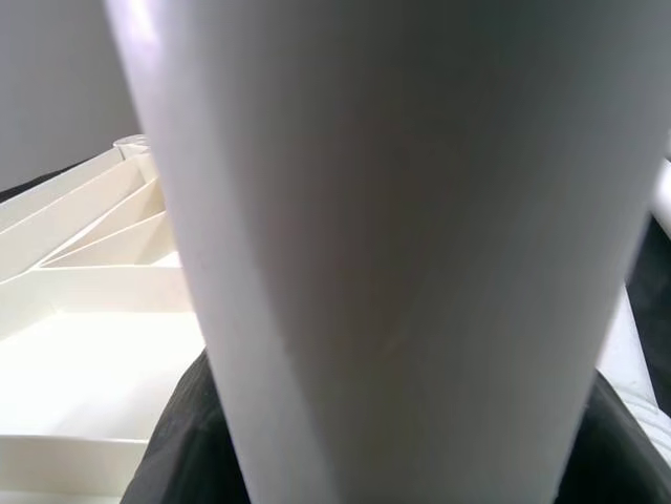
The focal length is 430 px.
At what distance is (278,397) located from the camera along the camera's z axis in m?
0.059

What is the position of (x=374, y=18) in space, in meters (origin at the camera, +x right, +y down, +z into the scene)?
(0.004, -0.022, 0.040)

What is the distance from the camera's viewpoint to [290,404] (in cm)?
5.9

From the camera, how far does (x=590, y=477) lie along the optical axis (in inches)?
2.48

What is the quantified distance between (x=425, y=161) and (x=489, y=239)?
0.012m

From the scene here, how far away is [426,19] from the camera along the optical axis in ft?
0.131

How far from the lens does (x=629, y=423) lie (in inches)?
2.48

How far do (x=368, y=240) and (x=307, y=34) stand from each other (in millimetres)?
22

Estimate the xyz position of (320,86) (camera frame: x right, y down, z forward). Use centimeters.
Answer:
(-0.2, -1.6, 4.4)

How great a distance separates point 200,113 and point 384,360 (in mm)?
37

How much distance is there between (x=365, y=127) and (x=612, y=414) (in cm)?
5.7

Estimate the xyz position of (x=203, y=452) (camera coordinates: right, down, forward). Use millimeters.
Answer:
(-18, 29, 59)

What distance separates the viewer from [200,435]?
0.060 meters

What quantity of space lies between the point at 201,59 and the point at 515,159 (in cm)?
3.5

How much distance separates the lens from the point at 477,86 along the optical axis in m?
0.042

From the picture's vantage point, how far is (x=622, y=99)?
1.78 inches

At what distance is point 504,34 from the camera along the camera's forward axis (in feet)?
0.133

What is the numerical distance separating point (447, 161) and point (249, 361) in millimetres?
37
